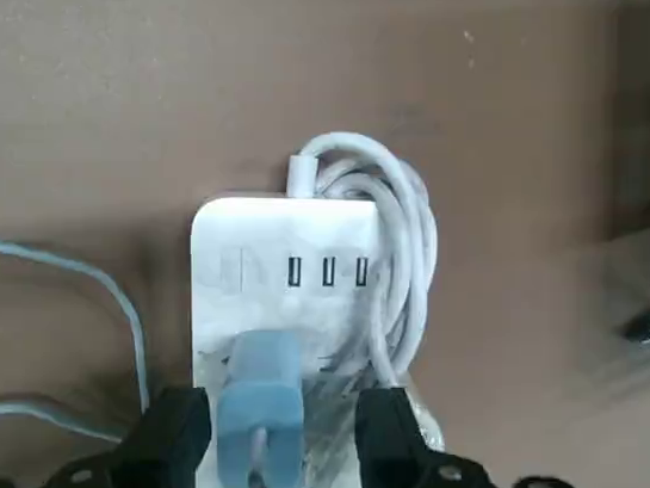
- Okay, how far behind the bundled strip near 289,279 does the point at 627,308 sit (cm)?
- approx. 14.7 cm
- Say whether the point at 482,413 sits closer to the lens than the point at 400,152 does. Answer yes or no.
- no
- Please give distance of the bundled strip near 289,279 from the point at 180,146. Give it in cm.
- approx. 7.2 cm
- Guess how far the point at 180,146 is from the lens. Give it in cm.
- approx. 19.1 cm
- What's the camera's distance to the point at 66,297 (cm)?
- approx. 18.3 cm
